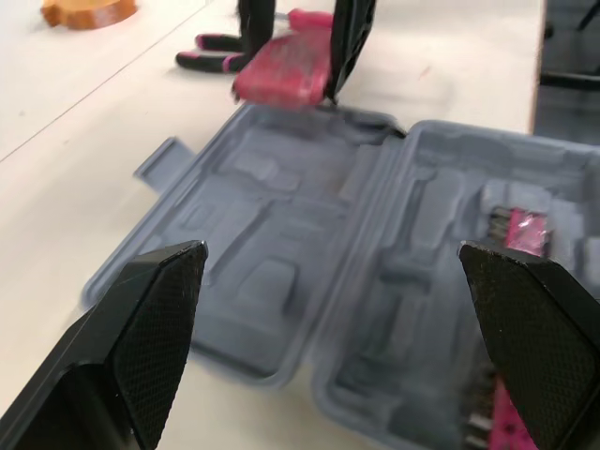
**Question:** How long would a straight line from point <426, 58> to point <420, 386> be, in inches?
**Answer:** Best guess: 11.4 in.

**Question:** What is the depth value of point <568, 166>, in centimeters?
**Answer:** It's 21.9 cm away.

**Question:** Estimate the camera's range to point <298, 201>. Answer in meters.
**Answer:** Estimated at 0.229 m.

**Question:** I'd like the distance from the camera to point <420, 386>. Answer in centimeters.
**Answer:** The depth is 15.6 cm.

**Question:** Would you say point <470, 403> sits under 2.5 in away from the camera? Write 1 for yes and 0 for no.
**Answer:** 0

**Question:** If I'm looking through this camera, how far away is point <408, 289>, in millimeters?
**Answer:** Around 182 mm.

